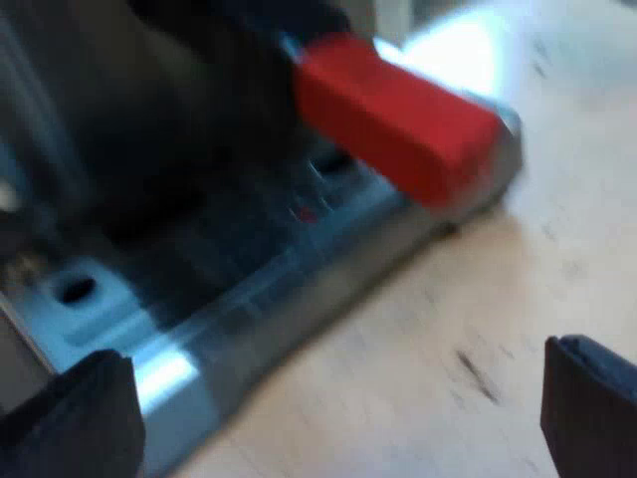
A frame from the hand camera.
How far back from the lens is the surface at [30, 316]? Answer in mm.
267 mm

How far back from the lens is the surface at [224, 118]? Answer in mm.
365 mm

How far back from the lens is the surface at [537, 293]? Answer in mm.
345 mm

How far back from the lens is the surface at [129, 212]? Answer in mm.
312 mm

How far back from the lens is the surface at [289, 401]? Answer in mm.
298 mm

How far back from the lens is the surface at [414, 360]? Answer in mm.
314 mm

